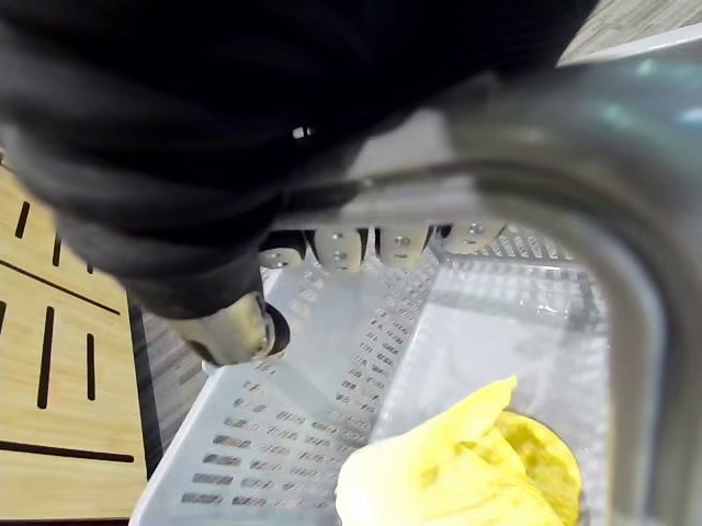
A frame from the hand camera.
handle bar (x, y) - (619, 236)
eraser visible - no
